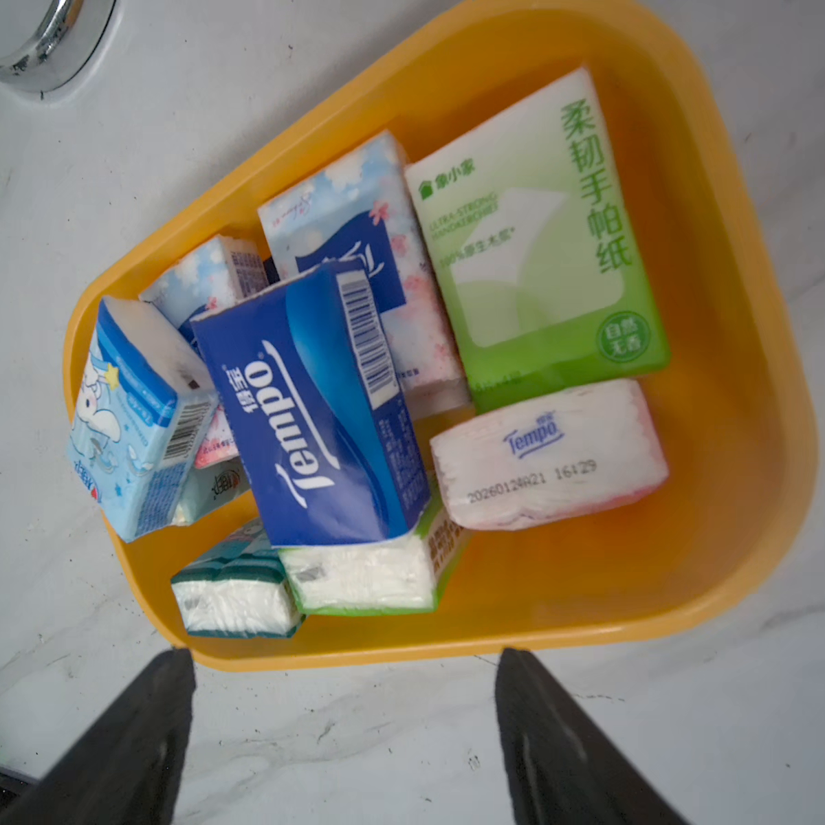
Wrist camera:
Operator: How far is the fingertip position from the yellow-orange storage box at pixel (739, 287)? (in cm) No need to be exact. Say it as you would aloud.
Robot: twelve centimetres
